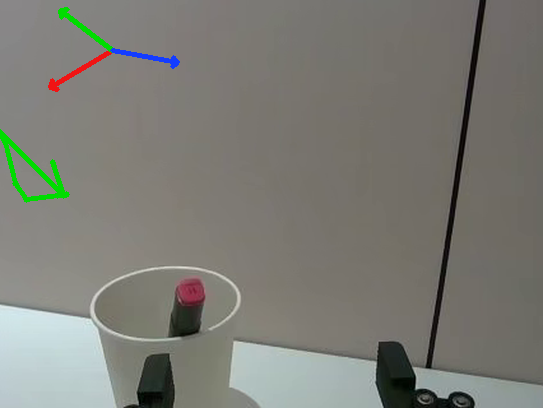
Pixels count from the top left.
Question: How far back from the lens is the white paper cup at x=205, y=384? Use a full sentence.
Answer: In this image, the depth of the white paper cup at x=205, y=384 is roughly 28.5 cm.

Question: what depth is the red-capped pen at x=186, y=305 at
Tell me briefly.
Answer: The depth of the red-capped pen at x=186, y=305 is 24.8 cm.

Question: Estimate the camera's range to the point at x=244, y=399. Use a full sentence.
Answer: From the viewpoint of this photo, the point at x=244, y=399 is 38.5 cm away.

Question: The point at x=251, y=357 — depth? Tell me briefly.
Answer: The depth of the point at x=251, y=357 is 43.5 cm.

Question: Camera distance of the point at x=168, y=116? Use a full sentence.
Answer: The point at x=168, y=116 appears at a camera distance of 40.2 cm.

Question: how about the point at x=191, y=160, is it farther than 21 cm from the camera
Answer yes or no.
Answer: yes

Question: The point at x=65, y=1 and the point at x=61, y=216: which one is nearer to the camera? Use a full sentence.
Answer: Of the two, the point at x=65, y=1 and the point at x=61, y=216, the one nearest the camera is the point at x=65, y=1.

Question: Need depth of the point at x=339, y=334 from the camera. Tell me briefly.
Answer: The scene depth at the point at x=339, y=334 is 42.9 cm.

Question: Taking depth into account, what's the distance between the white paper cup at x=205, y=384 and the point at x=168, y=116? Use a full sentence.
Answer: Going straight from the white paper cup at x=205, y=384 to the point at x=168, y=116 covers 21.4 cm.

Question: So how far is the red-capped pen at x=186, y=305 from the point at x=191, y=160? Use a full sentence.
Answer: The estimated distance from the point at x=191, y=160 to the red-capped pen at x=186, y=305 is 18.5 cm.

